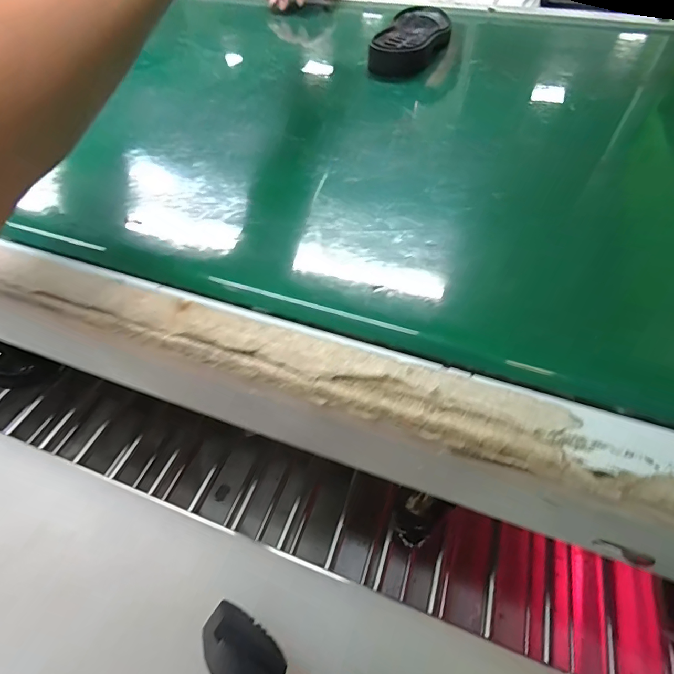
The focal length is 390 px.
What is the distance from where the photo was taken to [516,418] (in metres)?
0.187

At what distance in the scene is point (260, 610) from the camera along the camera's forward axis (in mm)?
467

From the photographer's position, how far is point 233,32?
2.228 feet

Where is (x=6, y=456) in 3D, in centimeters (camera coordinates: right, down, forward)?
(-45.3, 16.5, 53.4)

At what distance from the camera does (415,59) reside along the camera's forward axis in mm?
510

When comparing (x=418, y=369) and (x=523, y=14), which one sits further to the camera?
(x=523, y=14)

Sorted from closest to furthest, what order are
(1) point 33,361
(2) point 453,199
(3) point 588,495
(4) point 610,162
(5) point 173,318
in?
(3) point 588,495 → (5) point 173,318 → (2) point 453,199 → (1) point 33,361 → (4) point 610,162

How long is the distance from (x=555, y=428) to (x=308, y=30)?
787 millimetres

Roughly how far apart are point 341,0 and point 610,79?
0.525m

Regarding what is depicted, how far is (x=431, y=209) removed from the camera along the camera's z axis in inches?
12.31

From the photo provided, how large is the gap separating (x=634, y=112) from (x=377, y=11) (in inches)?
20.48

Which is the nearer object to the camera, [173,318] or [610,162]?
[173,318]

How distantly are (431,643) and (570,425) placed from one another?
1.229 feet

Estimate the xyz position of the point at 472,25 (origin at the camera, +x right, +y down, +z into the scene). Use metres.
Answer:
(0.223, -0.512, 0.645)

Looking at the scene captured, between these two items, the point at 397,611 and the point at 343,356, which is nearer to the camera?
the point at 343,356

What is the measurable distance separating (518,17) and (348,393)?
2.502ft

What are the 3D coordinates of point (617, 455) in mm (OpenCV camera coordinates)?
(127, 54, 176)

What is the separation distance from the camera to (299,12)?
0.672 m

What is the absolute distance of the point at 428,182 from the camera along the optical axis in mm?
333

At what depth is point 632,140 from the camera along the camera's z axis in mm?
767

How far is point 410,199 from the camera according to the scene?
1.053 ft

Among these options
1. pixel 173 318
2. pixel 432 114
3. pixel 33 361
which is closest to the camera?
pixel 173 318

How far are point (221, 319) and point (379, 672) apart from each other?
437mm
